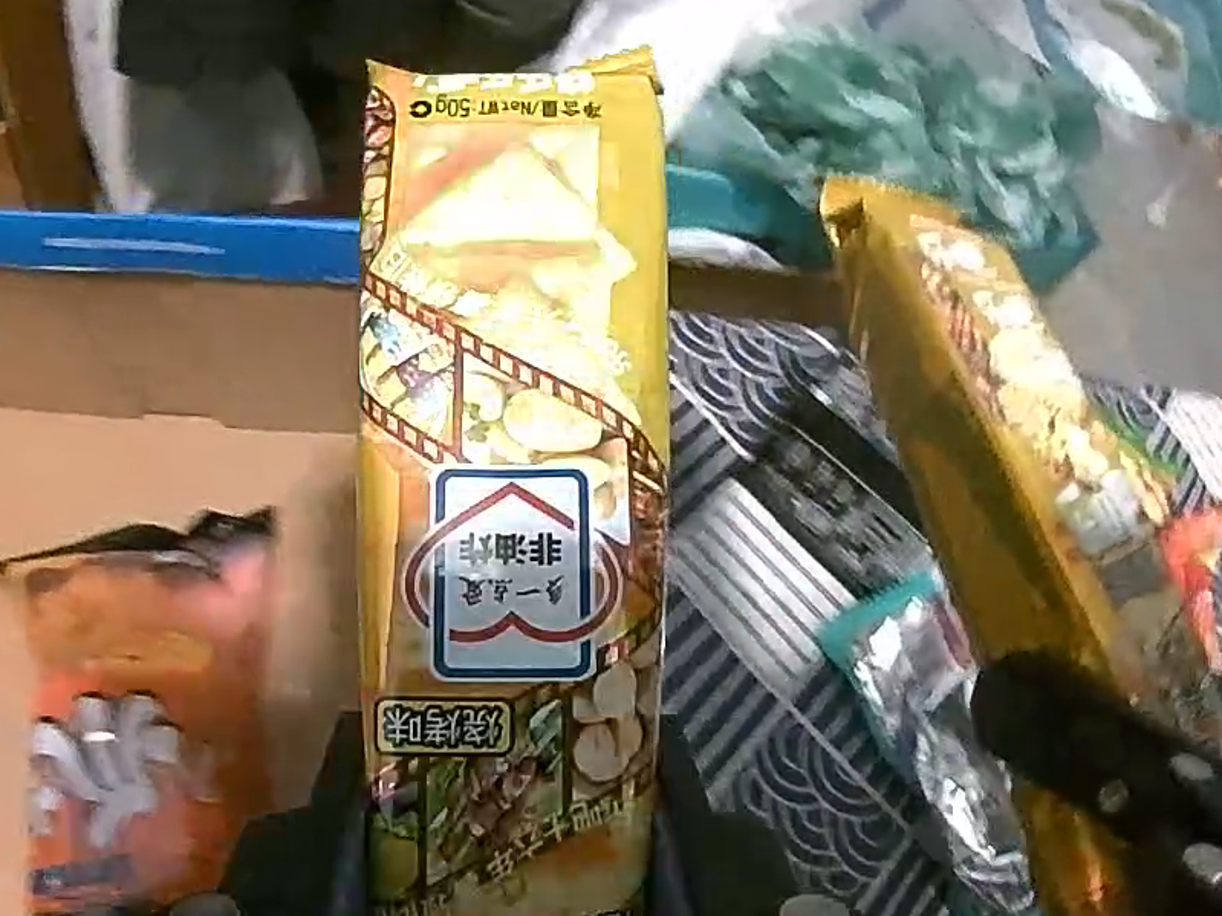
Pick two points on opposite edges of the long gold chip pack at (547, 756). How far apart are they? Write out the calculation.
Real size ≈ 3.3 cm
Edge pixels: (355, 754), (659, 758)
Size in the image = √((659 - 355)² + (758 - 754)²) = 304 px
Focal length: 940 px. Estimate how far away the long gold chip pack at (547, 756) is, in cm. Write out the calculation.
Distance = focal length × real size / size in the image = 940 × 3.3 / 304 = 10.2 cm
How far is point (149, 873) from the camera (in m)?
0.222
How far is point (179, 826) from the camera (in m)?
0.227
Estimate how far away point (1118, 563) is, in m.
0.141
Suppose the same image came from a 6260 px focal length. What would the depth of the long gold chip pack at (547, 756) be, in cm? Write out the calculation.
Distance = focal length × real size / size in the image = 6260 × 3.3 / 304 = 68.0 cm
